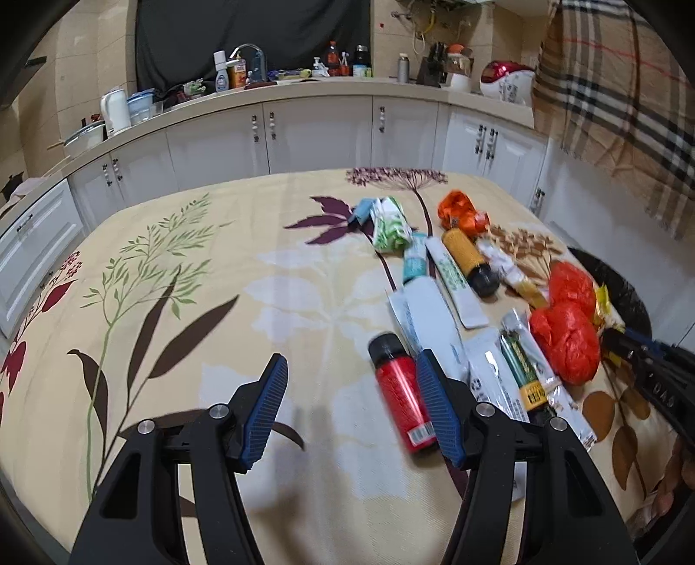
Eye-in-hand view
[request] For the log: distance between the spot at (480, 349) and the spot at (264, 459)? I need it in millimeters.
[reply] 135
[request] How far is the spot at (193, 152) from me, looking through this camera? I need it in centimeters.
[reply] 86.8
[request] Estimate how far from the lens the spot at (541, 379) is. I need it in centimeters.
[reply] 13.1
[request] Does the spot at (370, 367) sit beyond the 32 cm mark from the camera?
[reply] Nope
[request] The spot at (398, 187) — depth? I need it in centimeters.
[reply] 35.9
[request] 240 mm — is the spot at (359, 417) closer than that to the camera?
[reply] Yep
